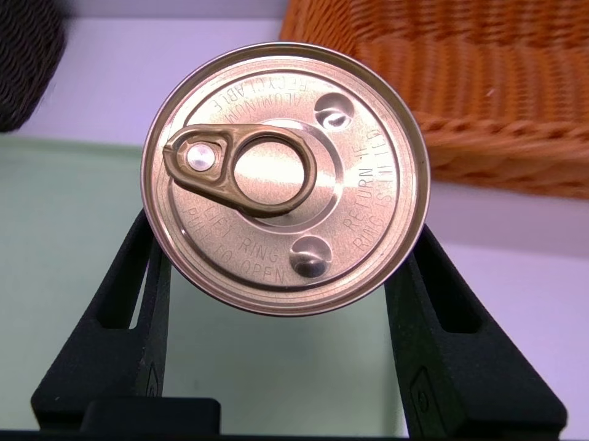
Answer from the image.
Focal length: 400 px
How wide is the round gold-lidded tin can located at [284, 161], for grasping purposes? Use cm.
7.2

